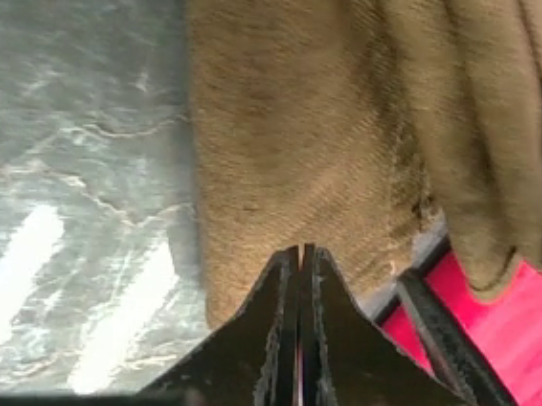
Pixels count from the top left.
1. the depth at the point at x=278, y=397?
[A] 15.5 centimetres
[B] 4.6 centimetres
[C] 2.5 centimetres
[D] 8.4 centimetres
D
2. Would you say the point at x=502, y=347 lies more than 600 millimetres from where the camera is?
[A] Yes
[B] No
B
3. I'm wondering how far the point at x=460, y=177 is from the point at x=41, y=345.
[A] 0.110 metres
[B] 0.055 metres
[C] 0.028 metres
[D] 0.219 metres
A
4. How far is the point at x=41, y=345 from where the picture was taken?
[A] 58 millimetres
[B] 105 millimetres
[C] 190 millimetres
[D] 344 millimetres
C
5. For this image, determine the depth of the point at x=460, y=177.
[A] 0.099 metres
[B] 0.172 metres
B
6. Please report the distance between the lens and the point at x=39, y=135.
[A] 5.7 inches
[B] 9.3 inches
A
